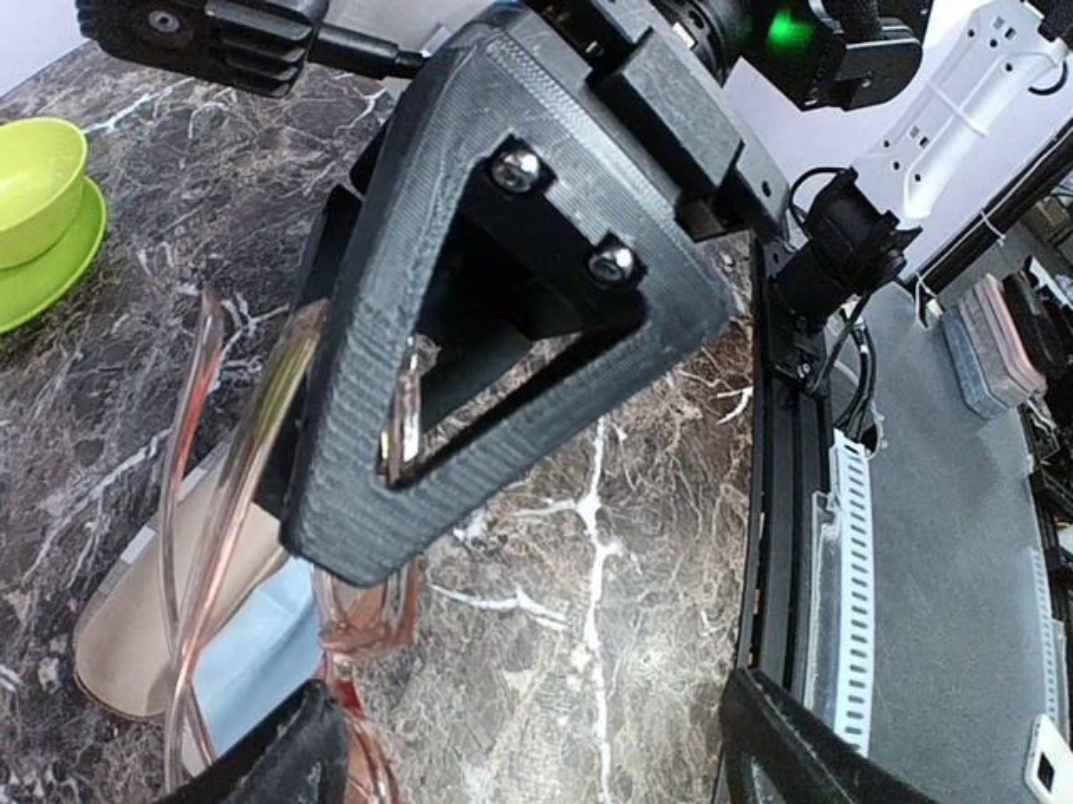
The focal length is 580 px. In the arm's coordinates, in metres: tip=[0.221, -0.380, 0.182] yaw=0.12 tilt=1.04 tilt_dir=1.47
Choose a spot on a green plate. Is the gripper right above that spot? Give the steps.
Green plate: at (31, 285)
Going straight down, the gripper lands at: (401, 724)
Error right in the picture ≈ -0.257 m
Error up in the picture ≈ 0.193 m
Picture right, in the arm's axes = (cos(yaw), sin(yaw)) = (cos(0.12), sin(0.12)) = (0.993, 0.120)
Picture up, in the arm's axes = (-sin(yaw), cos(yaw)) = (-0.120, 0.993)
Move = error right · picture right + error up · picture up = -0.257 · (0.993, 0.120) + 0.193 · (-0.120, 0.993) = (-0.278, 0.161) m
Target = tip + move = (0.221, -0.380) + (-0.278, 0.161) = (-0.057, -0.219) m
Length of the move = √((-0.278)² + 0.161²) = 0.321 m
Lined up (within 0.02 m)? 0.321 ≥ 0.02, so no
